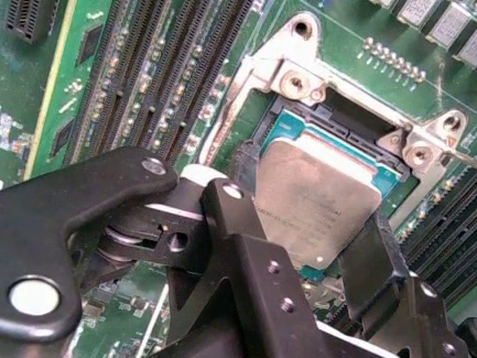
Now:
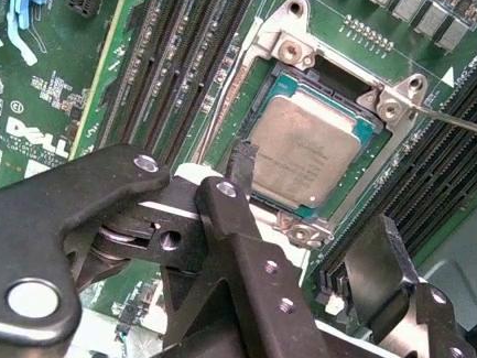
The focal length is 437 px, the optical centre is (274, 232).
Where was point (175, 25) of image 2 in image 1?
[148, 51]
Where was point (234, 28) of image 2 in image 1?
[223, 54]
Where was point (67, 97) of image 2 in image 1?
[18, 137]
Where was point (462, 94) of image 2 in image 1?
out of view
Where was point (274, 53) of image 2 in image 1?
[275, 85]
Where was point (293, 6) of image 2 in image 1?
[299, 26]
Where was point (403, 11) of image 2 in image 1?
[441, 34]
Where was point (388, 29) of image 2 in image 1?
[419, 55]
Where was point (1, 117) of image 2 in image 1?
out of view
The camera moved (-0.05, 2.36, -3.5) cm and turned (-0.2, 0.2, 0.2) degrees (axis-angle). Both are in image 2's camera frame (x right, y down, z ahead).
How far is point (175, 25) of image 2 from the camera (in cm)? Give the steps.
In image 1: (148, 51)
Lens distortion: small
With the camera's turn undone = (148, 51) rotated by (0.2, -0.2, -0.2) degrees = (146, 49)
Disparity in x = 146 − 175 = -29 px
Pixels from centre = 146 − 274 = -128 px
Depth = (focal length × move right − pixels from centre × move ahead) ÷ disparity = (437 × (-0.05) − (-128) × (-3.5)) ÷ (-29) = (-21.85 − 448) ÷ (-29) = -469.85 ÷ (-29) = 16.2 cm
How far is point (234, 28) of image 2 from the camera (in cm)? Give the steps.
In image 1: (223, 54)
Lens distortion: small
With the camera's turn undone = (223, 54) rotated by (0.2, -0.2, -0.2) degrees = (221, 52)
Disparity in y = 52 − 28 = 24 px
Pixels from centre = 52 − 232 = -180 px
Depth = (focal length × move down − pixels from centre × move ahead) ÷ disparity = (437 × 2.36 − (-180) × (-3.5)) ÷ 24 = (1031.32 − 630) ÷ 24 = 401.32 ÷ 24 = 16.7 cm
